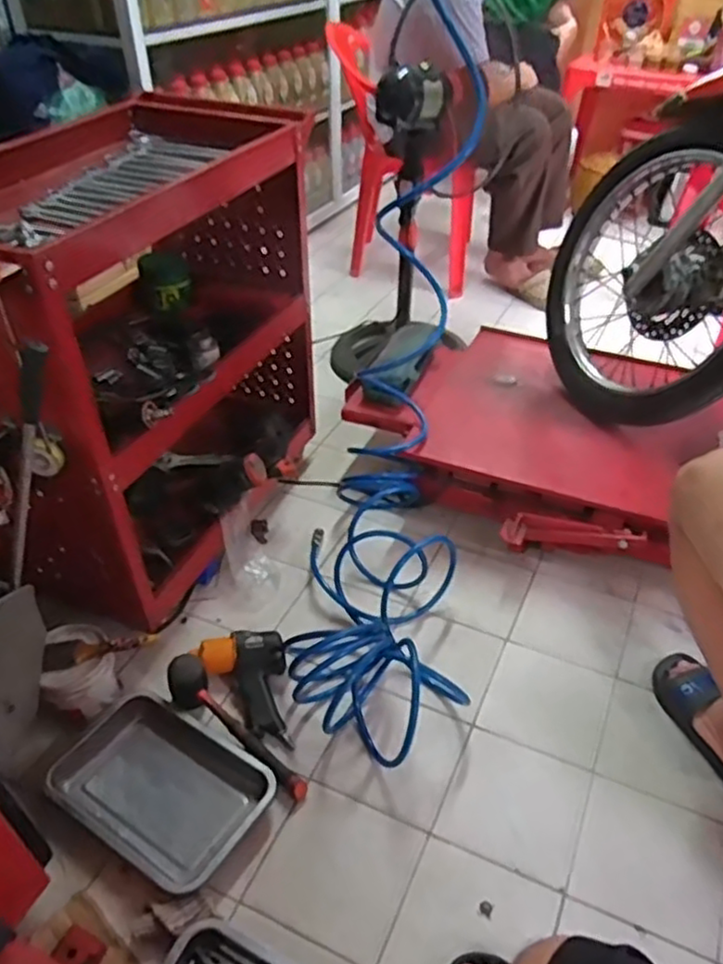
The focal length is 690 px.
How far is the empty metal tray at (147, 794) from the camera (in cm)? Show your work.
Opposite edges: (86, 730), (233, 849)
True span across the line of sight ≈ 27.9 cm
Span in pixels = √((233 - 86)² + (849 - 730)²) = 189 px
Depth = focal length · true span / span in pixels = 690 · 27.9 / 189 = 101.9 cm
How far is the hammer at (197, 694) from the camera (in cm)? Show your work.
Opposite edges: (172, 658), (297, 803)
True span across the line of sight ≈ 29.2 cm
Span in pixels = √((297 - 172)² + (803 - 658)²) = 191 px
Depth = focal length · true span / span in pixels = 690 · 29.2 / 191 = 105.5 cm
